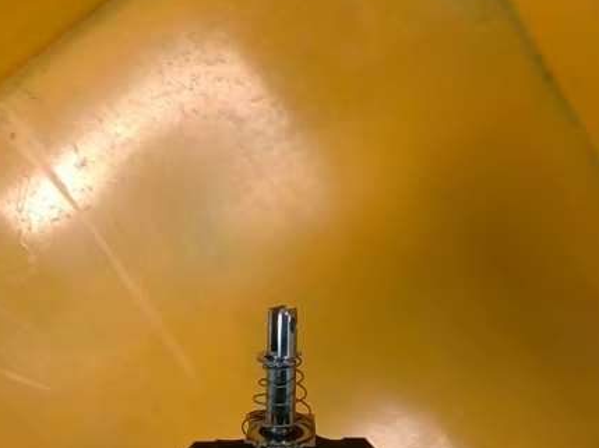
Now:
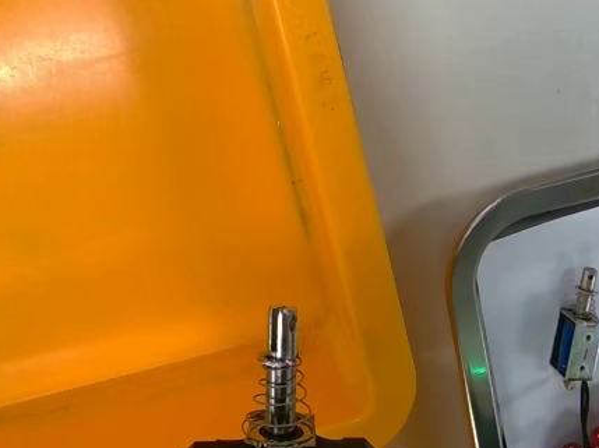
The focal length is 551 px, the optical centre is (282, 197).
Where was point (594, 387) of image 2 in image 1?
out of view
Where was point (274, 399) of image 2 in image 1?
moved
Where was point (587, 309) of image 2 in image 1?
out of view
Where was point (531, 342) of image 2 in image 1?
out of view
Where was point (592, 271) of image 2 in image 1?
out of view
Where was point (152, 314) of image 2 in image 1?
out of view
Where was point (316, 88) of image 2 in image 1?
out of view
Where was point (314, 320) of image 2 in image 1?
out of view
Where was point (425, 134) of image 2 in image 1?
out of view
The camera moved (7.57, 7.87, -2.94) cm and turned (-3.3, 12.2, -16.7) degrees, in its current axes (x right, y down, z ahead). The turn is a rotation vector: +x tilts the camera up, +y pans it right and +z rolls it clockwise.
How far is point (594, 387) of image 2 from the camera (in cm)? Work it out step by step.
In image 1: out of view, so can't triangulate
Estimated depth: about 26.6 cm
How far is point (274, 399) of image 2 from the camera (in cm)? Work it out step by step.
In image 1: it moved, so can't triangulate
Estimated depth: about 10.6 cm
